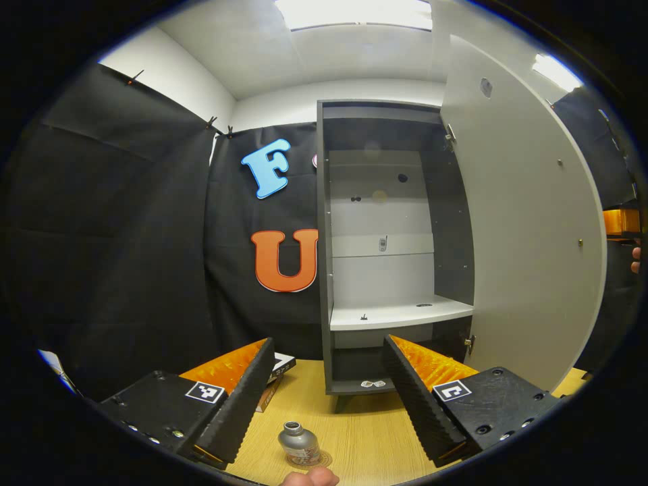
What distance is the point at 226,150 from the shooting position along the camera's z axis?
3.345 feet

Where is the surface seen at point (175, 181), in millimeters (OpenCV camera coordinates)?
(-666, -309, 765)

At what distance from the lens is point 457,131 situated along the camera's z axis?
1.273ft

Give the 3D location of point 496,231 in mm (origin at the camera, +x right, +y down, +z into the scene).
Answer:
(327, -26, 315)

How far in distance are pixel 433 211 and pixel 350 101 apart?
1.524 ft

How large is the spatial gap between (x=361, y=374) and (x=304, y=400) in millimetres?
218

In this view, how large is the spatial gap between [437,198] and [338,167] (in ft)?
1.19

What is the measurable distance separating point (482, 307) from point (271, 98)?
2372 mm

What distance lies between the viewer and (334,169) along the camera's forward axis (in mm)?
726

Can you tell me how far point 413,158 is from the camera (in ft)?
2.33

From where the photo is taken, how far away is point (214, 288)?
86.6cm

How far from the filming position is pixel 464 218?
44.3 cm

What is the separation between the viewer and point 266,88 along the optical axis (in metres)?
1.65

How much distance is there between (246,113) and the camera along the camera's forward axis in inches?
65.49

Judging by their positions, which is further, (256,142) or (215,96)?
(215,96)

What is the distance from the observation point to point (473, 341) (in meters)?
0.35

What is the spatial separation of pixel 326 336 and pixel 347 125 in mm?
611

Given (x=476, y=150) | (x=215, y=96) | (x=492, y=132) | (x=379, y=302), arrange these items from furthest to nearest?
(x=215, y=96) → (x=379, y=302) → (x=476, y=150) → (x=492, y=132)

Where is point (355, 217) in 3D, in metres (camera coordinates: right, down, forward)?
(0.101, -0.093, 0.684)

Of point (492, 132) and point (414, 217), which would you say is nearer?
point (492, 132)

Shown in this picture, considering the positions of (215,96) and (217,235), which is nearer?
(217,235)

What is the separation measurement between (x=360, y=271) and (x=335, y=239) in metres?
0.14

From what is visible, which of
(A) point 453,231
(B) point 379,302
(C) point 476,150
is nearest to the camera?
(C) point 476,150
